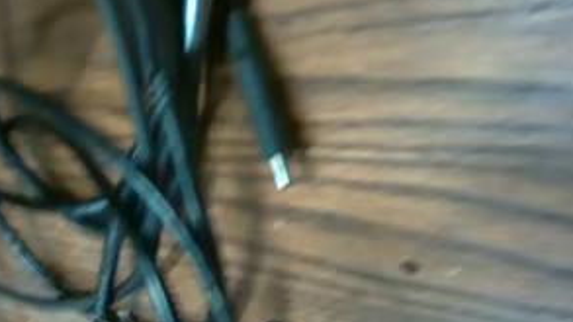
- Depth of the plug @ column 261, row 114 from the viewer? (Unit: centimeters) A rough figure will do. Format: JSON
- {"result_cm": 14}
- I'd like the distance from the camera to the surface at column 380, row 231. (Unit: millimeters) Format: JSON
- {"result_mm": 138}
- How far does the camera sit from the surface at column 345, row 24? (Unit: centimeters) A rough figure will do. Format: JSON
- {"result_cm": 13}
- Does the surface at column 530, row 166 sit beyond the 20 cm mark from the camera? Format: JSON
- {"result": false}
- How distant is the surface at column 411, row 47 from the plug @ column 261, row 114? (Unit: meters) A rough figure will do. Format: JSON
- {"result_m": 0.04}
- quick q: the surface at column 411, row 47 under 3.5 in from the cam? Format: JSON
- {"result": false}
